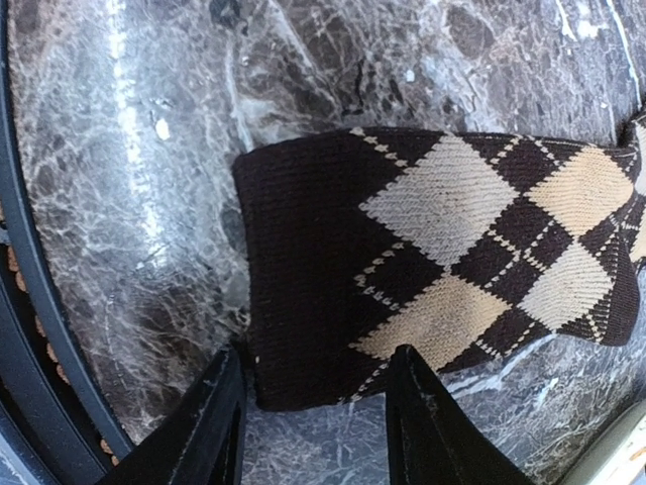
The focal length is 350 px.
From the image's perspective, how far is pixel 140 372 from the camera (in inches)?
3.43

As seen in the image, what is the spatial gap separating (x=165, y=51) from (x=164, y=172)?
0.03 meters

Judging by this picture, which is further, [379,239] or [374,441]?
[374,441]

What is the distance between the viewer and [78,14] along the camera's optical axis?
0.06 m

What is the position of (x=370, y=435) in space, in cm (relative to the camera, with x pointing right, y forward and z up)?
(2.1, 11.0, -6.9)

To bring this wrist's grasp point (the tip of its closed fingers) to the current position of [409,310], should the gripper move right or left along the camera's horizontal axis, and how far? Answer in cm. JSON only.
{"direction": "right", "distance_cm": 2.6}

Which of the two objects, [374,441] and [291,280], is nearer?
[291,280]

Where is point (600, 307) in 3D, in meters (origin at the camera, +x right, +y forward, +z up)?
(0.116, 0.105, -0.026)

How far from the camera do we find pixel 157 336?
86 mm

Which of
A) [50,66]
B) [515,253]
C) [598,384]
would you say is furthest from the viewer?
[598,384]

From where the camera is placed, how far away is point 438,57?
0.267 feet

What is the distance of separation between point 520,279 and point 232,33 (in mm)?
111

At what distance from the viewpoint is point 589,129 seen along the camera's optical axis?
0.322 feet

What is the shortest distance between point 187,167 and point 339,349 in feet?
0.20

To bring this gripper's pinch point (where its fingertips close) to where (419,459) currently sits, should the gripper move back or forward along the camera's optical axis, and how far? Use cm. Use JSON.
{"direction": "back", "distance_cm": 2.4}

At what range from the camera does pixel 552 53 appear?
3.45 inches

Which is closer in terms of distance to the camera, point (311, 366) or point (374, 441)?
point (311, 366)

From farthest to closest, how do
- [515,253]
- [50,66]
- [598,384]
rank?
[598,384]
[515,253]
[50,66]

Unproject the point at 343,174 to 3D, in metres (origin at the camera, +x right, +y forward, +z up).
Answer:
(0.007, 0.080, 0.016)

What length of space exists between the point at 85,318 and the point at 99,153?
1.77 inches

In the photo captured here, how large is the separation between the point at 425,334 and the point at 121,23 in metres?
0.12

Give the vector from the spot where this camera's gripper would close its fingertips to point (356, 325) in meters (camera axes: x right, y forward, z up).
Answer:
(0.011, 0.010, 0.008)

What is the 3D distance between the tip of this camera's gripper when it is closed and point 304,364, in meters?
0.01

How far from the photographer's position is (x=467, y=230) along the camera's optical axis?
0.295 ft

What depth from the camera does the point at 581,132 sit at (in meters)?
0.10

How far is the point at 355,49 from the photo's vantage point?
7.7 cm

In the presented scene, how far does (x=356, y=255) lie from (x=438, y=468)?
0.174 feet
